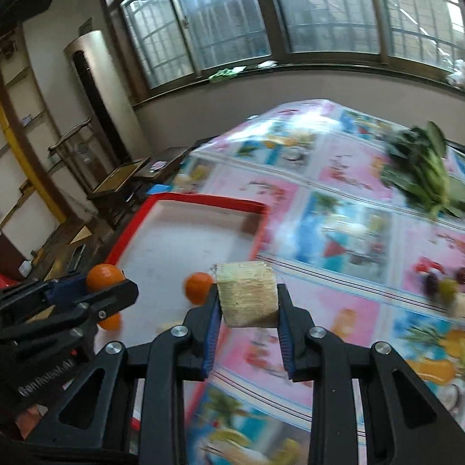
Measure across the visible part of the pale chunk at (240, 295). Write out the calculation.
True span ≈ 2.5 cm
Edges: (219, 297), (277, 293)
Apparent span = √((277 − 219)² + (297 − 293)²) = 58 px
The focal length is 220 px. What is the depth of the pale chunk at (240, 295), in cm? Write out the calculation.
Depth = focal length × true span ÷ apparent span = 220 × 2.5 ÷ 58 = 9.5 cm
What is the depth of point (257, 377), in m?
0.17
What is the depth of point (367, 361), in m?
0.06
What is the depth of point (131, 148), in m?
1.49
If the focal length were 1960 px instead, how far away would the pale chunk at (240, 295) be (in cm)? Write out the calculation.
Depth = focal length × true span ÷ apparent span = 1960 × 2.5 ÷ 58 = 84.5 cm
